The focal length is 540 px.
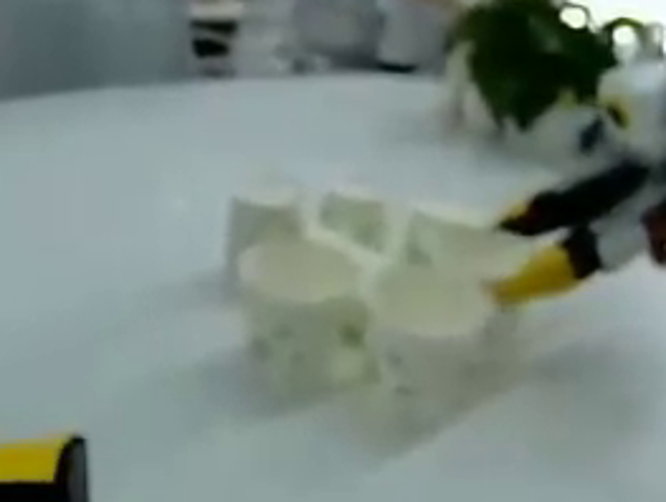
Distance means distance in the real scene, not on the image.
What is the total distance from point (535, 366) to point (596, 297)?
144 mm

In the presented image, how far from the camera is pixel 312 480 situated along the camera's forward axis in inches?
10.99

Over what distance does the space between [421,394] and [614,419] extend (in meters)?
0.152

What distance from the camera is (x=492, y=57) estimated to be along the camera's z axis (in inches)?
31.57

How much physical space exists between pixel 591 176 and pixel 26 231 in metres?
0.503

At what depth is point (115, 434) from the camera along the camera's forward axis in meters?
0.287

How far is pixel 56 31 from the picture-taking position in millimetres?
908

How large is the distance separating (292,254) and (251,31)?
2279 millimetres

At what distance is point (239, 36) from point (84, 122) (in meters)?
1.774

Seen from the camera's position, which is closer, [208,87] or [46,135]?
[46,135]

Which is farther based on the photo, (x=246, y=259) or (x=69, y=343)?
(x=69, y=343)

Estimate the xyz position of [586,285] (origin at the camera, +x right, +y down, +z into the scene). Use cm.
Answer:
(25.1, 3.7, 49.7)

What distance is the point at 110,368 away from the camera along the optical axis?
1.096 feet

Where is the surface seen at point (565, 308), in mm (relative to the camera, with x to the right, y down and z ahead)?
(210, 54, 458)

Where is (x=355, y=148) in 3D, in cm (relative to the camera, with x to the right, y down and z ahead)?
(3.4, -15.2, 79.4)

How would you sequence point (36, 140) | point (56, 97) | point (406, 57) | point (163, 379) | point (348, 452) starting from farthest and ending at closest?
point (406, 57) > point (56, 97) > point (36, 140) > point (163, 379) > point (348, 452)

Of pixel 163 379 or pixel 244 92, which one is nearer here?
pixel 163 379

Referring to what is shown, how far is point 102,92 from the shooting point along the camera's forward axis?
38.32 inches

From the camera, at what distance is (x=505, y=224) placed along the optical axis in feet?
1.254

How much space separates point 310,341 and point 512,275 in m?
0.132

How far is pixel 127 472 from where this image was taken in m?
0.266

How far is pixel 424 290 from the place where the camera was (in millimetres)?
313

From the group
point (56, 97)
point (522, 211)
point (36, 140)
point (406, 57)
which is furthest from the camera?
point (406, 57)
